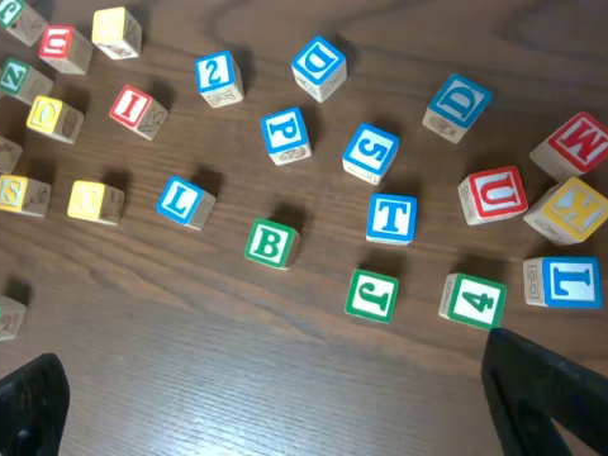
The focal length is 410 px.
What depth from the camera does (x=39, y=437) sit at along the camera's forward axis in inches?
3.14

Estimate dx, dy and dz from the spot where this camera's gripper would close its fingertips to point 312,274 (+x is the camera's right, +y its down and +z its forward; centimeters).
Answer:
(1.6, 0.1, 21.9)

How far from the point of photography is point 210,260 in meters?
0.33

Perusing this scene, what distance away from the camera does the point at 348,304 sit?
278 mm

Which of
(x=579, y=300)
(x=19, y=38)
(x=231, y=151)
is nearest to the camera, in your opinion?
(x=579, y=300)

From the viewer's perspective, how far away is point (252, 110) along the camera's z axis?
0.34m

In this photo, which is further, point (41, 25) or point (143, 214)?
point (41, 25)

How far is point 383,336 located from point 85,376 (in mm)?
244

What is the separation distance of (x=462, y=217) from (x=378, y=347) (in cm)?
11.1

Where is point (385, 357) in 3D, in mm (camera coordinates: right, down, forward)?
(57, 92, 300)

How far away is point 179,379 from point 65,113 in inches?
9.66

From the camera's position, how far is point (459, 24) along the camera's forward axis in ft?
1.07

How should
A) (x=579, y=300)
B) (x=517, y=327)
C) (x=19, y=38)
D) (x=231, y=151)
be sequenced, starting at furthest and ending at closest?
(x=19, y=38) > (x=231, y=151) > (x=517, y=327) > (x=579, y=300)

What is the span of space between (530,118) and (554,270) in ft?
0.37

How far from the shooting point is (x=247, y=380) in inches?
12.15

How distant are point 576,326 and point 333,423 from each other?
17.5 centimetres

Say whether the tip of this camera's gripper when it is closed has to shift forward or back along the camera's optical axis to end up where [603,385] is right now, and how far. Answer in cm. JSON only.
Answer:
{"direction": "back", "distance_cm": 2.2}

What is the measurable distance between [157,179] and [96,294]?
112 millimetres

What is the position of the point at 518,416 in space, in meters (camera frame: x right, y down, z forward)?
(0.043, 0.038, 0.088)

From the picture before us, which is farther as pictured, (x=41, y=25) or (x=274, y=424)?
(x=41, y=25)

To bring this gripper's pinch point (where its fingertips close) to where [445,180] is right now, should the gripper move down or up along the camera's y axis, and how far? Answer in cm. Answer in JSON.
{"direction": "up", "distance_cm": 6.9}

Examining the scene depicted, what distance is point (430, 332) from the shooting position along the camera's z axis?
299mm

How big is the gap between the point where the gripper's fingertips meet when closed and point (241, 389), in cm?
23.5

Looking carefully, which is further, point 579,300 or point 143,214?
point 143,214

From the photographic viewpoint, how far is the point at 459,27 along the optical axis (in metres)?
0.33

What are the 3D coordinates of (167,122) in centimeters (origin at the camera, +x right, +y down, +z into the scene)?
(-11.9, -9.2, 34.6)

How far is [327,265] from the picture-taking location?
0.31 metres
